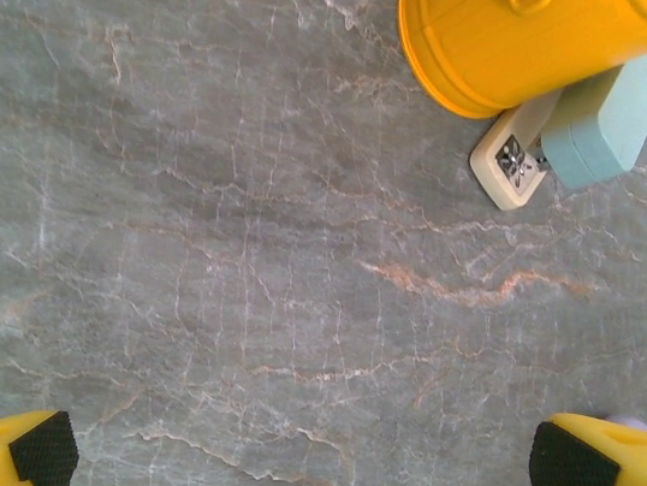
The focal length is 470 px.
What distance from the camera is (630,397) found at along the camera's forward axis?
32.0 cm

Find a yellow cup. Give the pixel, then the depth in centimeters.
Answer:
(532, 31), 19.2 centimeters

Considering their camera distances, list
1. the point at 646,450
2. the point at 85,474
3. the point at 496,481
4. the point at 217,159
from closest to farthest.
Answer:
the point at 646,450, the point at 85,474, the point at 217,159, the point at 496,481

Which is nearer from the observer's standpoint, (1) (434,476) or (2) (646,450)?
(2) (646,450)

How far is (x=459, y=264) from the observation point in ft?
0.825

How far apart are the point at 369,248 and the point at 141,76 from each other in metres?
0.121

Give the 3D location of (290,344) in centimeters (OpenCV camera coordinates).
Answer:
(-1.4, 4.3, 20.0)

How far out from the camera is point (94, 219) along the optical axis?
16.6cm

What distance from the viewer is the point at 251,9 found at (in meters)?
0.203

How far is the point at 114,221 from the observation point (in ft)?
0.555

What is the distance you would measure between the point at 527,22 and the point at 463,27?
2.9cm

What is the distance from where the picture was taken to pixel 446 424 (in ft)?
0.786

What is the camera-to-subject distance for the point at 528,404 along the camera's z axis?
270 mm

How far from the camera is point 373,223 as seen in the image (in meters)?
0.226

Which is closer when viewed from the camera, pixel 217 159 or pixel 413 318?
pixel 217 159

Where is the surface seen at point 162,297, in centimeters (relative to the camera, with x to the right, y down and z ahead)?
(-6.1, 2.1, 17.6)

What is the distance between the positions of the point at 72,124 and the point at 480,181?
197mm

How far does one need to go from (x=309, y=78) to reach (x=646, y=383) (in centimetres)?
30.5
